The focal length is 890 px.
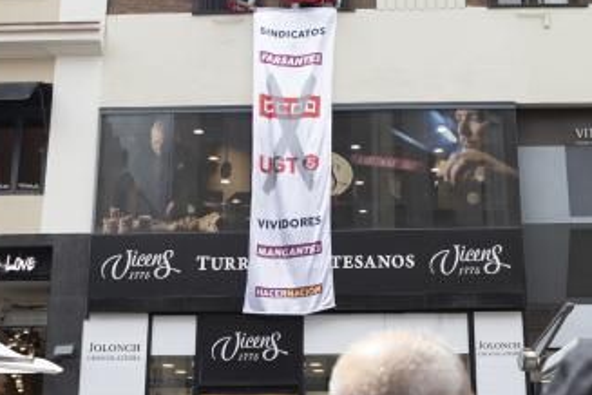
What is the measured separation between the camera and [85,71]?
50.8 ft

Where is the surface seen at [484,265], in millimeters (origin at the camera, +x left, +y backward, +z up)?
(-2967, -13732, -1071)

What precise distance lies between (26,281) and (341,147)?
5516 millimetres

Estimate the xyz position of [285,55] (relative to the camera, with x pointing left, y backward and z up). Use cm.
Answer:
(16, -1492, 236)

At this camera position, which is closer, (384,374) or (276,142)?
(384,374)

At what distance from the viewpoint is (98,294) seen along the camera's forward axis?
14035 mm

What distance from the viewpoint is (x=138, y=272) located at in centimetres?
1414

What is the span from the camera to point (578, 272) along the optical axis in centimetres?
1409

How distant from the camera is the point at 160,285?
1404 cm

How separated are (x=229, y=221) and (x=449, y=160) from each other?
3.75 metres

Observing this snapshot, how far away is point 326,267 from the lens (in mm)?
13771

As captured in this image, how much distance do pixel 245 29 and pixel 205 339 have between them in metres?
5.36

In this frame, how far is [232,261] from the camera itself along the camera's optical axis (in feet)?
46.2

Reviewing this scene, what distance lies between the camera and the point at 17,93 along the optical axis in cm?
1484

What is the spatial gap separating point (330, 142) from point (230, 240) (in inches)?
89.3

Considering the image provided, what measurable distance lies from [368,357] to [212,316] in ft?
38.1

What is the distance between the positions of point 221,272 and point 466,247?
3886 mm

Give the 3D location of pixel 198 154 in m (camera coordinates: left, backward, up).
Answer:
(1.60, -14.84, 0.70)

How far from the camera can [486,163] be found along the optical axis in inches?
564

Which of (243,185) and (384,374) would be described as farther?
(243,185)
